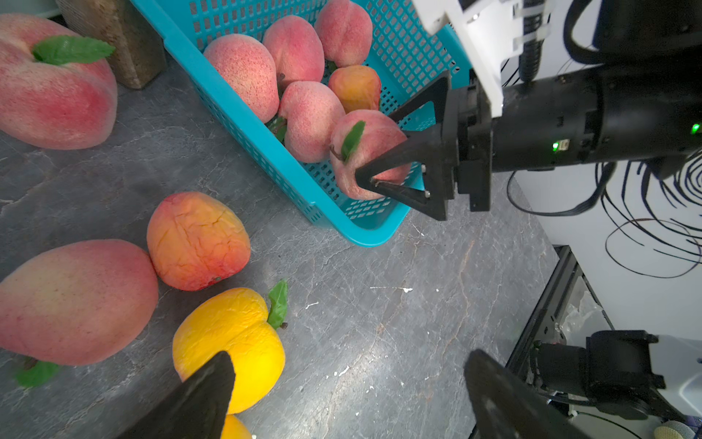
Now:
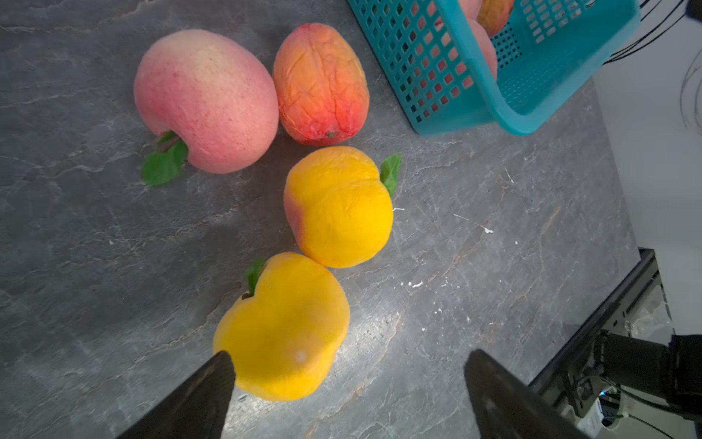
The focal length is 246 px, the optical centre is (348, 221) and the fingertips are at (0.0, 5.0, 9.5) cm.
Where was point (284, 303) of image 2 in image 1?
out of view
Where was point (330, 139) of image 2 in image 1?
[218, 281]
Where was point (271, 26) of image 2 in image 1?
[153, 180]
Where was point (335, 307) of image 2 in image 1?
out of view
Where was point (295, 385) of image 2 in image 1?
out of view
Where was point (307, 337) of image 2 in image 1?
out of view
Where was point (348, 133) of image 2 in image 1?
[233, 273]
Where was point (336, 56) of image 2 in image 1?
[198, 224]
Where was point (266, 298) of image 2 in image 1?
out of view
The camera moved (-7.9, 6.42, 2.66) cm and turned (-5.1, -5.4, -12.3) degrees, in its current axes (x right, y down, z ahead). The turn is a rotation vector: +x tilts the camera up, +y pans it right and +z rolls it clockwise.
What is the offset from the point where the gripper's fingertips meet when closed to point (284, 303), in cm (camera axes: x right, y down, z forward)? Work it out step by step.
In image 1: out of view, so can't triangulate
Depth by eye ≈ 12.7 cm
Right of the camera ≈ -3.3 cm
Down from the camera ≈ 3.9 cm
Offset = (right, down, depth) - fingertips = (-3.3, 3.9, 12.7) - (0.0, 5.0, 9.5) = (-3.3, -1.1, 3.2) cm
If I closed now, would that point be between the fingertips? no
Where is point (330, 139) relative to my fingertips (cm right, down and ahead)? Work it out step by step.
In image 1: (218, 281)
Lens distortion: small, but non-square pixels can throw off triangulation
Depth by eye ≈ 18.9 cm
Right of the camera ≈ -1.4 cm
Down from the camera ≈ -5.9 cm
Offset = (right, down, depth) - fingertips = (-1.4, -5.9, 18.9) - (0.0, 5.0, 9.5) = (-1.4, -10.9, 9.4) cm
If I closed now, would that point be between the fingertips? no
